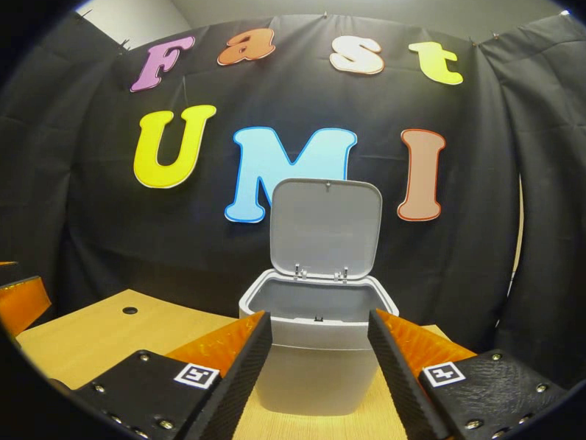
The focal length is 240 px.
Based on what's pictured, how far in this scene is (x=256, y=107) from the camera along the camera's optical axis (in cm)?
61.0

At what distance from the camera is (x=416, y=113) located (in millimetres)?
559

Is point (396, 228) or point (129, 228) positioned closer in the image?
point (396, 228)

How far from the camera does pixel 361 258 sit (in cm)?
40.3

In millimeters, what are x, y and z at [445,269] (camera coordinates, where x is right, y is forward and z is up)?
(479, 611, -184)

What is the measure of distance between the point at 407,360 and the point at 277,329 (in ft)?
0.601

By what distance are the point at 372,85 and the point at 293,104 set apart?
0.256 meters

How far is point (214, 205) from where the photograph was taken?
63.7 cm

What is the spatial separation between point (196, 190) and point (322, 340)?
573mm

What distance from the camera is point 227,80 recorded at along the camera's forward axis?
2.028 feet

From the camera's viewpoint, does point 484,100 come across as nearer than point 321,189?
No

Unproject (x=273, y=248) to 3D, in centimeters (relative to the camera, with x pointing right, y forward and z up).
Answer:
(-3.6, 42.5, -6.0)

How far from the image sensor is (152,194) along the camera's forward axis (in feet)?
2.133

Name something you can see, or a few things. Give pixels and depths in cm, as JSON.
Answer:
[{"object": "bin", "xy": [317, 376], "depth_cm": 24.6}]

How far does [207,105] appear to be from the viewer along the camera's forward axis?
62.1cm

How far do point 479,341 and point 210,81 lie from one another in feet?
4.643

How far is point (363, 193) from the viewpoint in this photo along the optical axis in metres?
0.378

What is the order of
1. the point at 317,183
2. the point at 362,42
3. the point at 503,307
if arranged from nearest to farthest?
the point at 317,183
the point at 503,307
the point at 362,42
